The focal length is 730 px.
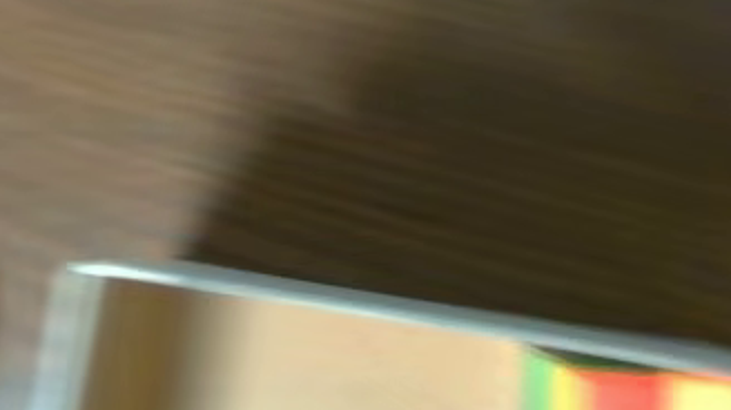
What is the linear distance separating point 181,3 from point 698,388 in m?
0.204

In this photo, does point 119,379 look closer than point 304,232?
Yes

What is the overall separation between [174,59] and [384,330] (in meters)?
0.122

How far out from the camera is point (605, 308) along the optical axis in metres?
0.259

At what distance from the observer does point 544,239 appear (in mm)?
260

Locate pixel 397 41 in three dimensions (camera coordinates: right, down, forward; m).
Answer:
(0.011, -0.058, 0.261)

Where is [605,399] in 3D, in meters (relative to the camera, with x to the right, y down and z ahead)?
(0.063, 0.052, 0.202)

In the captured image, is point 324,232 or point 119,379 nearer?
point 119,379

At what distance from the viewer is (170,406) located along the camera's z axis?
0.810 ft

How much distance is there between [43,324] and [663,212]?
0.723ft

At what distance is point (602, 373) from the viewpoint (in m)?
0.203

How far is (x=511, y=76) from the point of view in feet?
0.862

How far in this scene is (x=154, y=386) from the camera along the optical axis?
0.804ft

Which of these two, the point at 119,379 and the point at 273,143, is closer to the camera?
the point at 119,379

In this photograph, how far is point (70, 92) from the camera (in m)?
0.252

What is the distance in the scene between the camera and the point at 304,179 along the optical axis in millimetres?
256

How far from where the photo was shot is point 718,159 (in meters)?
0.265

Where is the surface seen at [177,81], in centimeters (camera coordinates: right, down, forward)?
(-6.8, -4.5, 25.5)

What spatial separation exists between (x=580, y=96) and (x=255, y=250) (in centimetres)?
12.6

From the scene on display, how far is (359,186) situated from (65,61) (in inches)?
4.59

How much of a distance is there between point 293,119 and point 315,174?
21 millimetres
